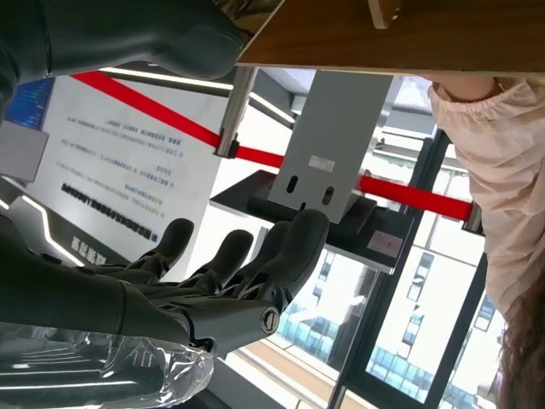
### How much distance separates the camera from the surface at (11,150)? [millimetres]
1191 millimetres.

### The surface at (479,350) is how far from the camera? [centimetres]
317.6 centimetres.

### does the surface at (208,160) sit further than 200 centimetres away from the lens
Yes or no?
Yes.

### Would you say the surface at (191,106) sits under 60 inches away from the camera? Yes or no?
No.

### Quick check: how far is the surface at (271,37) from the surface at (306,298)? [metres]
3.994 metres.

